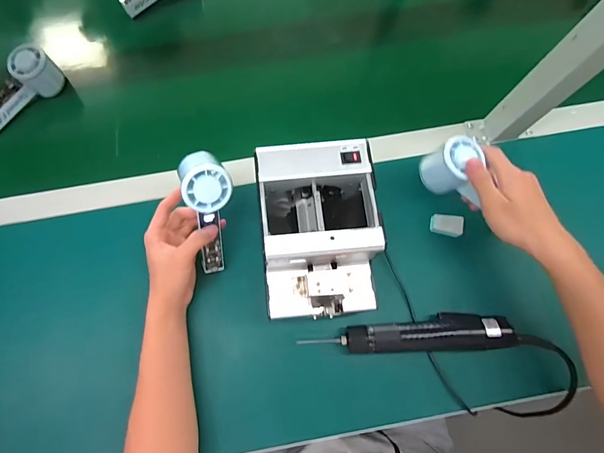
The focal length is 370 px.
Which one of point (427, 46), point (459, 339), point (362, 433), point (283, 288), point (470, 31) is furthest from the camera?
point (427, 46)

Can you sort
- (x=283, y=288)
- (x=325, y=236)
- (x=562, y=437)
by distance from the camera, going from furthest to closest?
1. (x=562, y=437)
2. (x=283, y=288)
3. (x=325, y=236)

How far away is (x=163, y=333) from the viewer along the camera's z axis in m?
0.43

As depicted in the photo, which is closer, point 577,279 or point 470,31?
point 577,279

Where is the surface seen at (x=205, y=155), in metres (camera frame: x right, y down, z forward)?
(-0.120, -0.088, 0.447)

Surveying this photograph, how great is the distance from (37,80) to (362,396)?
66.9cm

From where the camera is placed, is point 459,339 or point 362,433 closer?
point 459,339

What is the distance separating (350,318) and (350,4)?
2.058ft

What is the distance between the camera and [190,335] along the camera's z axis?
46.1 cm

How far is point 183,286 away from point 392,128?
7.864 feet

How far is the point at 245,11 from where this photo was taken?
2.325 ft

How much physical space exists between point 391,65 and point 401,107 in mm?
293

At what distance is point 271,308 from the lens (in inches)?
16.40

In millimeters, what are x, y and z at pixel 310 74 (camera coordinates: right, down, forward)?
(16, -378, 927)

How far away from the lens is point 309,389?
504mm

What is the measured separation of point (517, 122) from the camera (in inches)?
21.28

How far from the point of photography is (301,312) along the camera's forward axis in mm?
424

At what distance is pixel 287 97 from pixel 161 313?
2.293ft

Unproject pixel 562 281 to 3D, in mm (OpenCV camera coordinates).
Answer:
(282, 60, 435)

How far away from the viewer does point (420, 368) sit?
50.0 cm

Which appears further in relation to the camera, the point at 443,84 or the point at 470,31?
the point at 443,84

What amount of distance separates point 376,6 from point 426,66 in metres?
1.55

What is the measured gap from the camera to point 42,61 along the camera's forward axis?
0.52 m
